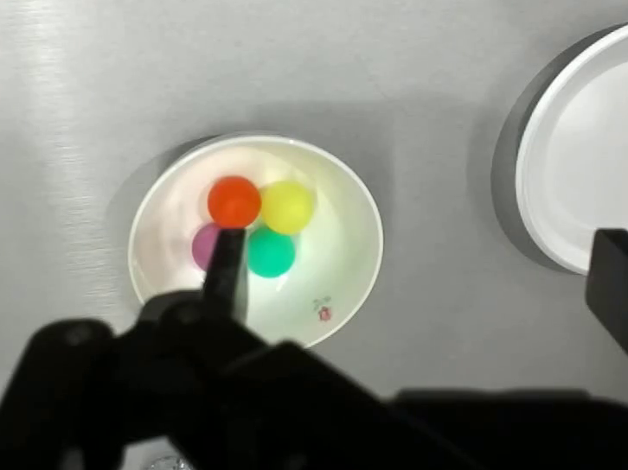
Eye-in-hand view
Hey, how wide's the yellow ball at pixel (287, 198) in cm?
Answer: 3.8
